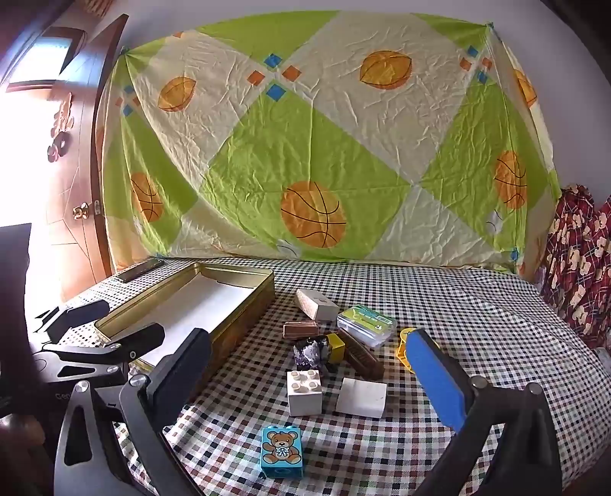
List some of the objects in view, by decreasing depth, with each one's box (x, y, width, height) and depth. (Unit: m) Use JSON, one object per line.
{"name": "basketball print sheet", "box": [102, 11, 457, 268], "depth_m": 0.468}
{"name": "white rectangular block", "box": [296, 289, 43, 32], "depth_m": 0.335}
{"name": "clear plastic box", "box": [337, 305, 60, 43], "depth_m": 0.296}
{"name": "gold metal tray", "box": [94, 262, 181, 128], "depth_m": 0.278}
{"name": "yellow plastic toy", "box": [395, 328, 45, 46], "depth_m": 0.268}
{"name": "yellow block", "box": [327, 333, 18, 31], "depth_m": 0.268}
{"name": "brown wooden brush", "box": [336, 329, 49, 51], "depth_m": 0.249}
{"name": "white rectangular block", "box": [335, 378, 52, 41], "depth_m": 0.193}
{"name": "white toy brick", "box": [287, 370, 36, 47], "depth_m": 0.184}
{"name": "blue teddy bear block", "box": [260, 426, 43, 52], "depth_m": 0.133}

